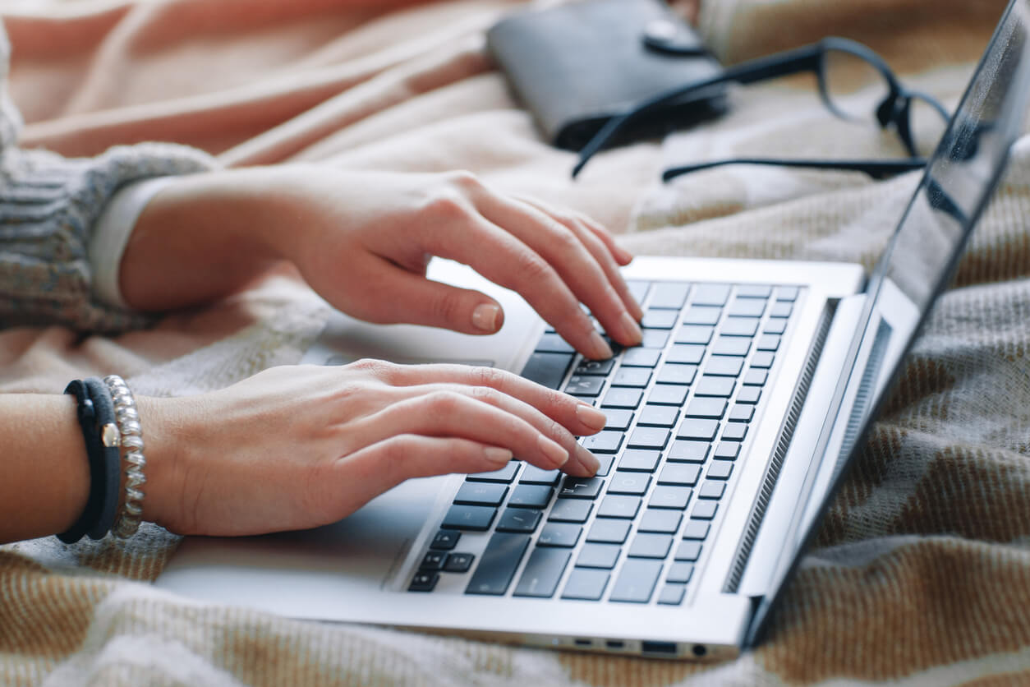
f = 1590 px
Q1. Length of the black elastic bracelet near x=93, y=458 (longest side)?
1. 0.06 m 2. 0.11 m
A1. 1

Q2. Would you say the black elastic bracelet near x=93, y=458 or the white shirt cuff is farther from the camera?
1. the white shirt cuff 2. the black elastic bracelet
A2. 1

Q3. camera to the eyeglasses lens near x=852, y=85 distance pls
1. 0.44 m 2. 0.90 m
A3. 2

Q4. Estimate depth: the silver beaded bracelet near x=129, y=455.
1. 0.27 m 2. 0.58 m 3. 0.39 m 4. 0.87 m
A4. 2

